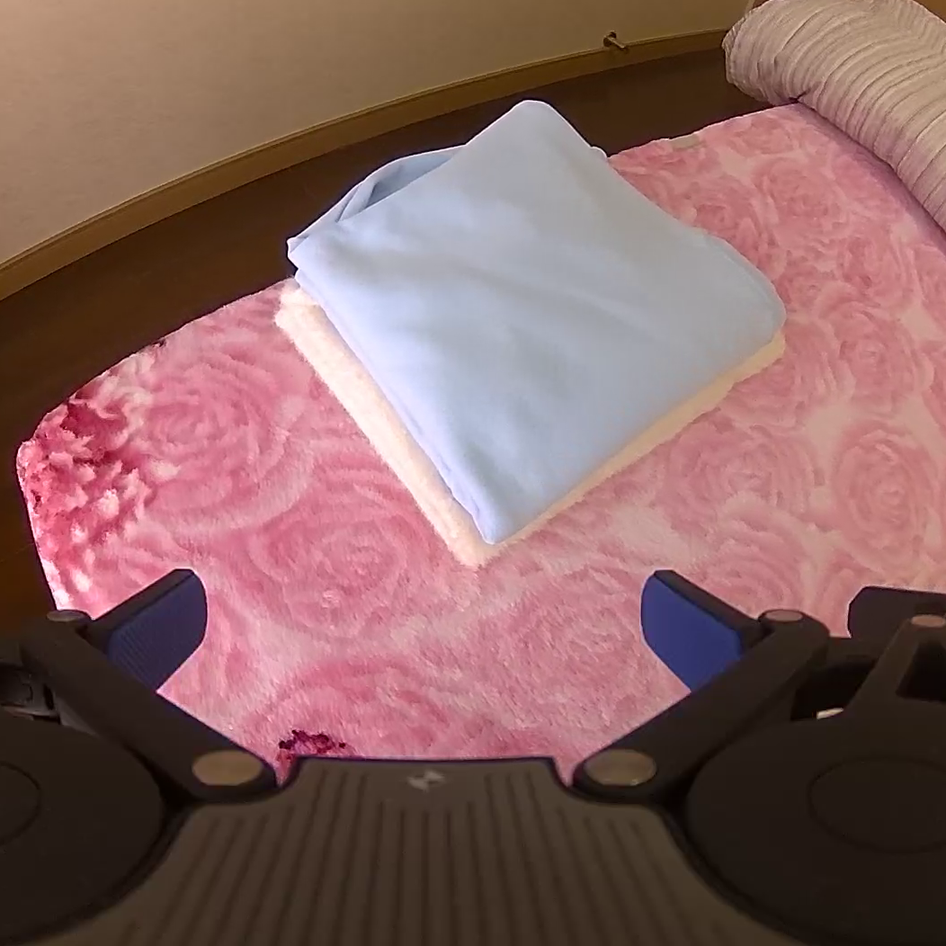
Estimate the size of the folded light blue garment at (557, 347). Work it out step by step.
Actual size ≈ 25.3 cm
Endpoints: (411, 155), (642, 458)
Size in pixels = √((642 - 411)² + (458 - 155)²) = 381 px
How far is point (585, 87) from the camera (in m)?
1.65
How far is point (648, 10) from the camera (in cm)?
161.0
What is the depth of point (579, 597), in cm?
40.0
